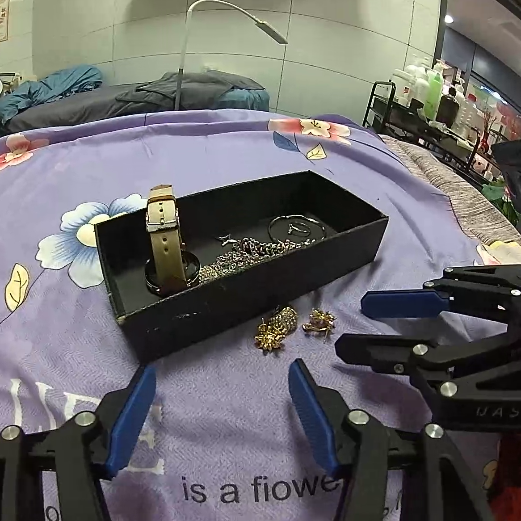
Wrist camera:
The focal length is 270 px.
Prompt: In a photo editor, should I drag the watch left or right to bring it horizontally closer to the earrings?
Response: right

Prompt: If the image were flipped left-to-right, on which side of the earrings would the watch be, left or right?
Response: right

Prompt: If this image loads line by line from the top down, which of the watch or the earrings appears on screen first?
Response: the watch

